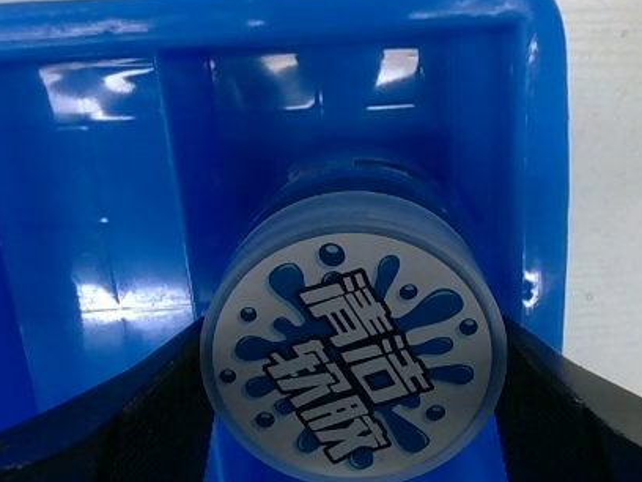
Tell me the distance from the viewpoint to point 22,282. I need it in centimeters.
22.7 centimeters
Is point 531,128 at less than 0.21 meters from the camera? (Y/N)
Y
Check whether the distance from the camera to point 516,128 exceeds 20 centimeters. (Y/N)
N
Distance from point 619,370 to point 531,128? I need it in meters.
0.148 meters
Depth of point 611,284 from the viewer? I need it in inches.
8.9 inches
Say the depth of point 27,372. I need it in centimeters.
23.6 centimeters
